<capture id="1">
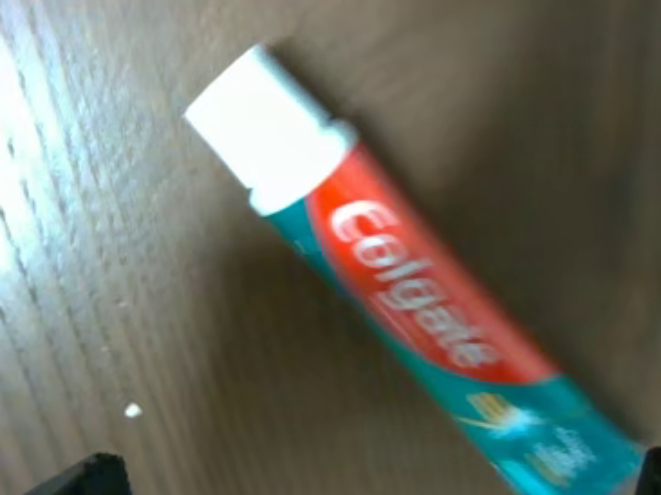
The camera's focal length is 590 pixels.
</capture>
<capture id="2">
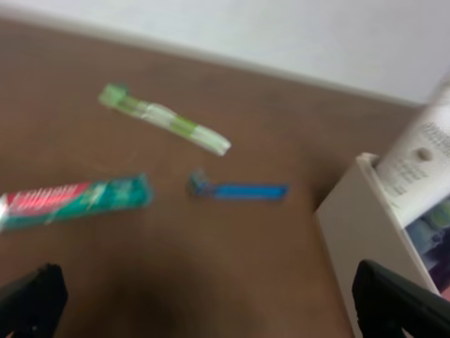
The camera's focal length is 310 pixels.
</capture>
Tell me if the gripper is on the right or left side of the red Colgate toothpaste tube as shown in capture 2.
Right
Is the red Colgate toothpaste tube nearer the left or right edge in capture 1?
Right
